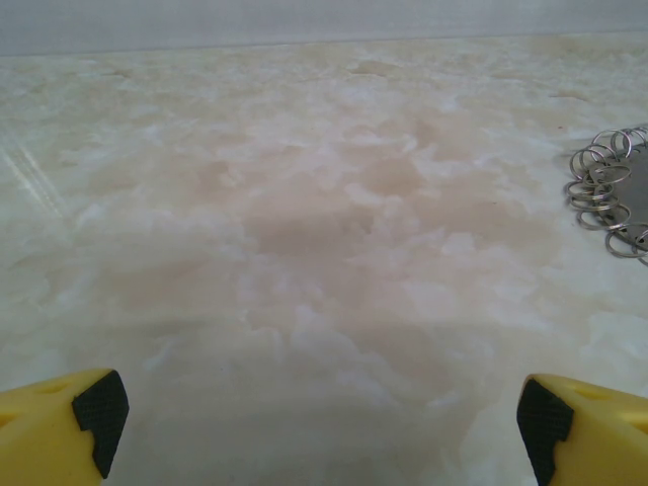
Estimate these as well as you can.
Measured from the camera, the closer of pixel (81, 68) and pixel (400, 415) is pixel (400, 415).
Measured from the camera, pixel (124, 243) is 21.1 cm away.
Comparing pixel (642, 297) and pixel (640, 93), the smaller distance from the camera belongs to pixel (642, 297).
From the viewpoint of this photo, pixel (346, 216) is 22.3 cm away.
From the lens, pixel (455, 461) is about 14.1 cm away.
